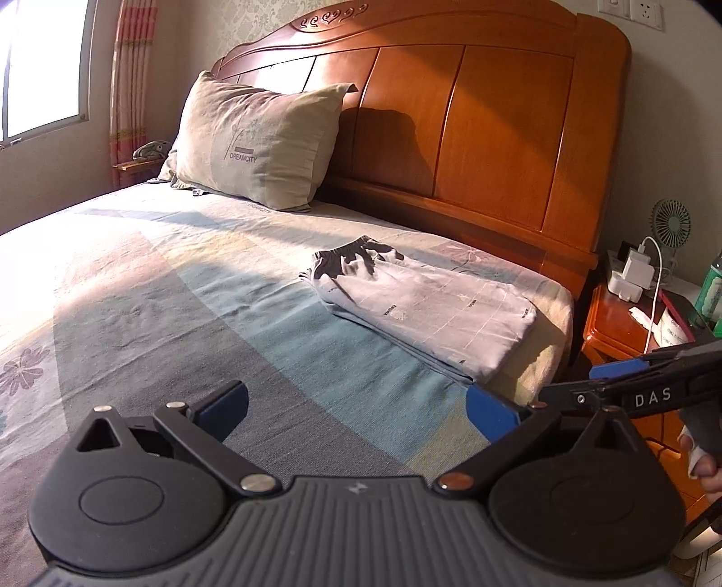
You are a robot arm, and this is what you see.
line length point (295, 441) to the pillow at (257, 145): 745mm
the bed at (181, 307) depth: 433mm
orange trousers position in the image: not in this picture
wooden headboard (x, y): (474, 136)
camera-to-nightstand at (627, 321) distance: 418mm
